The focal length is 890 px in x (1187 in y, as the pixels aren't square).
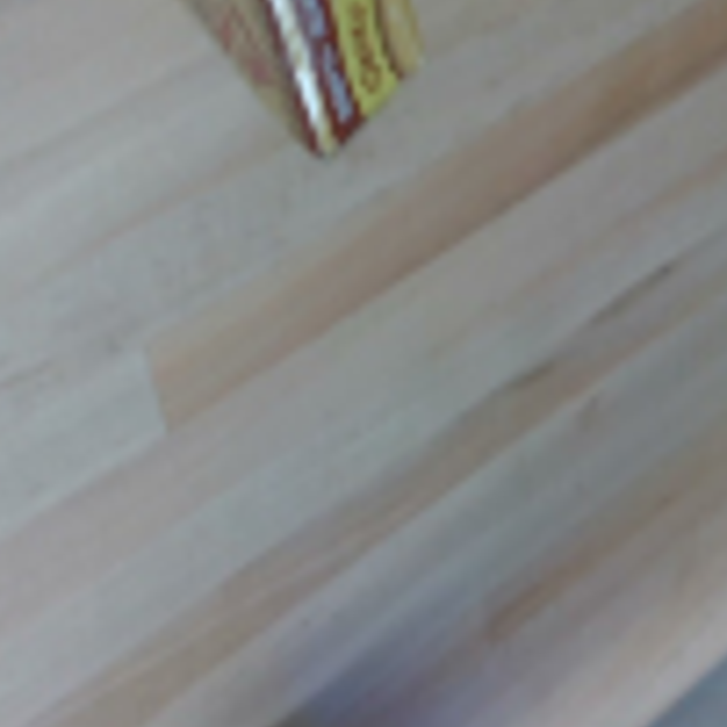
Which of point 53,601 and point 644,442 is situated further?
point 644,442

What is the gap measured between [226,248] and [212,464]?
0.07 metres

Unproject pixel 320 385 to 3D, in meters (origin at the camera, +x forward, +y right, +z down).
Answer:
(0.406, -0.020, 0.007)

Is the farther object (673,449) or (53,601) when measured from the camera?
(673,449)

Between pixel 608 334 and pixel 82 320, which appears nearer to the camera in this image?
pixel 82 320

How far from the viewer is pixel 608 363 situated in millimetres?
488

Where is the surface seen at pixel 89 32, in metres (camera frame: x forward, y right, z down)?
(0.312, -0.095, -0.086)

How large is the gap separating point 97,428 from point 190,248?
6.8 cm

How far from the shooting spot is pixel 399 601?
468 mm

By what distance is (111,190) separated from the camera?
33.5cm

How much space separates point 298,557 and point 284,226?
126 mm

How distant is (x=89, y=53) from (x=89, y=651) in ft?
0.64

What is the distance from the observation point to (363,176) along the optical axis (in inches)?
14.85

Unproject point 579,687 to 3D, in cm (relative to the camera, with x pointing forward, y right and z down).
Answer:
(57.7, 14.0, 15.7)

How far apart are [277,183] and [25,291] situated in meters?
0.10

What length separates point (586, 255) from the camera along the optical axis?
1.486 ft

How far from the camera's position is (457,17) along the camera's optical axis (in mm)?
372

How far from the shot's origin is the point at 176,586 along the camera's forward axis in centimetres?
40.4

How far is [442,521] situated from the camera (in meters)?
0.47

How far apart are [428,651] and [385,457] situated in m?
0.11

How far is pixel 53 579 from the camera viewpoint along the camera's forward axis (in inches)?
14.86
